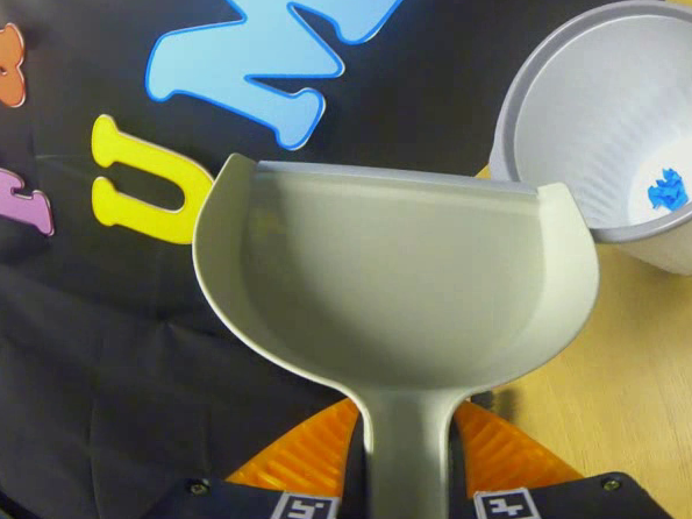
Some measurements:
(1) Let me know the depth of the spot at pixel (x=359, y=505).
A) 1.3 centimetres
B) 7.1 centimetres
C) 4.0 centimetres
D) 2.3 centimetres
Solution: B) 7.1 centimetres
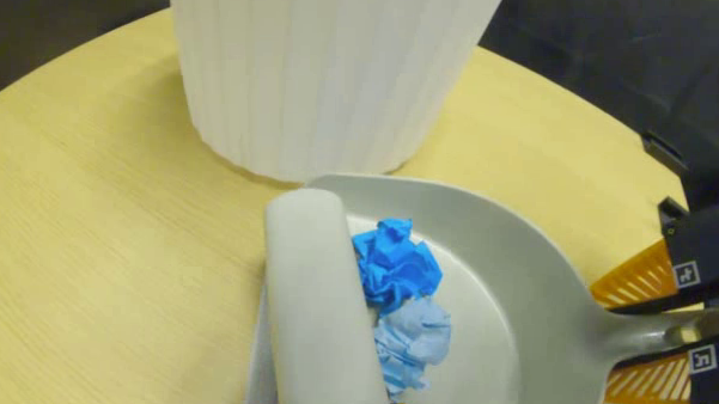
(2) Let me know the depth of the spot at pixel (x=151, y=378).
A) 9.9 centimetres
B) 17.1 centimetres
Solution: B) 17.1 centimetres
